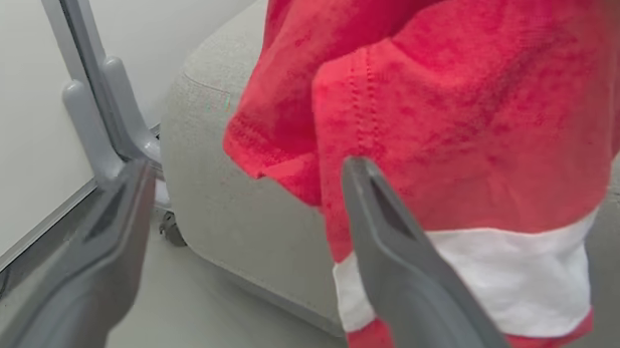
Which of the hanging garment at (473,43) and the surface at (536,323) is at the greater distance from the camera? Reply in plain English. The surface at (536,323) is more distant.
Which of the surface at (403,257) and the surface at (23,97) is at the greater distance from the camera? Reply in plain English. The surface at (23,97) is more distant.
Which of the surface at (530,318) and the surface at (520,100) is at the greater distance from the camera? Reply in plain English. The surface at (530,318) is more distant.
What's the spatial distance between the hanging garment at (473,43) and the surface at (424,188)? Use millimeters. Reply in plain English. The distance is about 45 mm.
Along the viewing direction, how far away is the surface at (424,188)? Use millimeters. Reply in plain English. It's about 156 mm away.
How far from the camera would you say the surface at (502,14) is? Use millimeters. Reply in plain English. Close to 145 mm.
